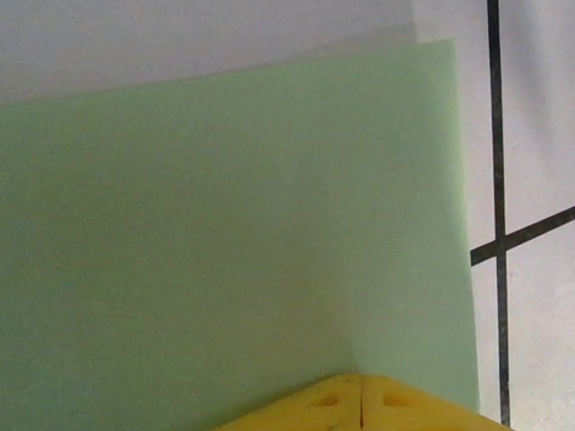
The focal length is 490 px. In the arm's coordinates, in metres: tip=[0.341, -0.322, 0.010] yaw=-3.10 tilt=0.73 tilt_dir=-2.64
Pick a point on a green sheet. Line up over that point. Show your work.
Green sheet: pixel (191, 250)
Spot straight below the gripper: (351, 397)
Error right in the image ≈ -0.031 m
Error up in the image ≈ 0.033 m
Image right, in the arm's axes = (cos(yaw), sin(yaw)) = (cos(-3.10), sin(-3.10)) = (-0.999, -0.042)
Image up, in the arm's axes = (-sin(yaw), cos(yaw)) = (0.042, -0.999)
Move = error right * image right + error up * image up = -0.031 * (-0.999, -0.042) + 0.033 * (0.042, -0.999) = (0.032, -0.032) m
Goal = tip + move = (0.341, -0.322) + (0.032, -0.032) = (0.373, -0.354) m
Length of the move = sqrt(0.032^2 + (-0.032)^2) = 0.045 m
Lined up to begin with (within 0.02 m)? 0.045 >= 0.02, so no
